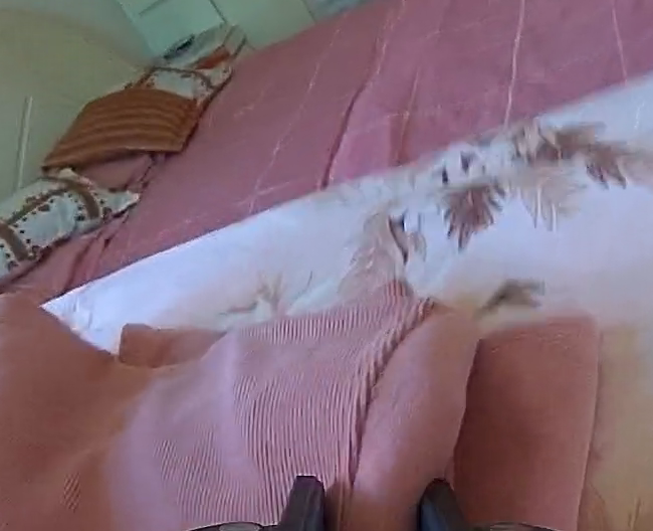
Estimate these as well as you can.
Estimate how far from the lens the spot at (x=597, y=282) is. Around 0.22 m.
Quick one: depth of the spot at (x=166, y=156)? Its depth is about 1.71 m.
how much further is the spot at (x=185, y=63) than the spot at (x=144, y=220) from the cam Something like 0.71 m.
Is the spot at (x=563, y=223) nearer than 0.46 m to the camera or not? Yep
